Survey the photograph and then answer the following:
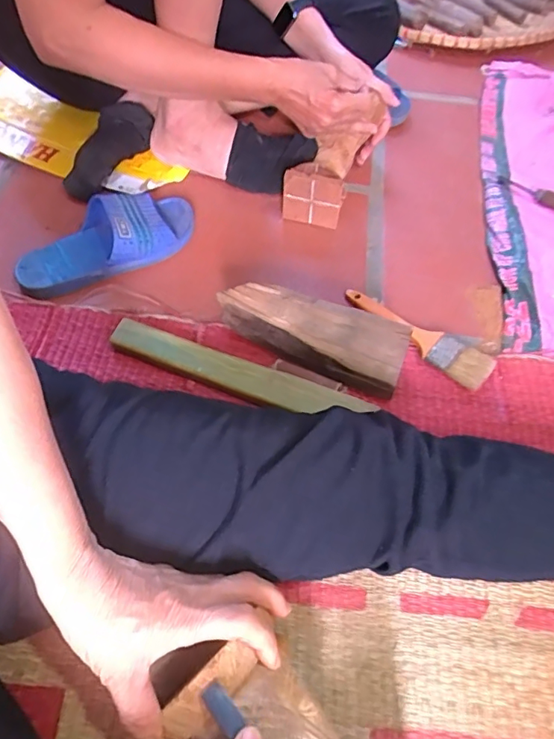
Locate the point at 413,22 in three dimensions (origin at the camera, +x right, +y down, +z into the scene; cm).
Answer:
(24.0, -61.3, 89.8)

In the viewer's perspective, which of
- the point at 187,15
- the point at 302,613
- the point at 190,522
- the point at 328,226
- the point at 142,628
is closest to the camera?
the point at 142,628

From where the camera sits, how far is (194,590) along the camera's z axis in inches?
13.61

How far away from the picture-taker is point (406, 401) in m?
0.52

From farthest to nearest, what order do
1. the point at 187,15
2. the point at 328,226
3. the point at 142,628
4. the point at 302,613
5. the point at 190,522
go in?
the point at 328,226 → the point at 187,15 → the point at 302,613 → the point at 190,522 → the point at 142,628

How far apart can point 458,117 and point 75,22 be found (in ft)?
1.79

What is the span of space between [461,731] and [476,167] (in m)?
0.66

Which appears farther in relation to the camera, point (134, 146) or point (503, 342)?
point (134, 146)

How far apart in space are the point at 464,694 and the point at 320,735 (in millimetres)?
136

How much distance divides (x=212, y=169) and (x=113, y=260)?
0.683 feet

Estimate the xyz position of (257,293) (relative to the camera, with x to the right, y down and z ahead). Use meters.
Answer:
(-0.020, -0.077, 0.520)

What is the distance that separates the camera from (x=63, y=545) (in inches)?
12.29

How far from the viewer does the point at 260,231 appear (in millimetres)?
676

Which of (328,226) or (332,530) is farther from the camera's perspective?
(328,226)

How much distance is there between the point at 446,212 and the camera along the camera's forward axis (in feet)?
2.24

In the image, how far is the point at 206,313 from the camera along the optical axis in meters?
0.57

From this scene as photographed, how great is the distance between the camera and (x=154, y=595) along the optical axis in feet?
1.07

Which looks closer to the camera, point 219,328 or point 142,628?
point 142,628

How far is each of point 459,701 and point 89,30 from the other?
68.3 centimetres

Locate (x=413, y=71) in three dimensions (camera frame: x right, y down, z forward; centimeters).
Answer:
(23.3, -51.1, 87.3)

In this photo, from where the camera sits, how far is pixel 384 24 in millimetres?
707

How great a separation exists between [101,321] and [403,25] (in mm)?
729

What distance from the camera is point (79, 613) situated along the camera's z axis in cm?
31.0
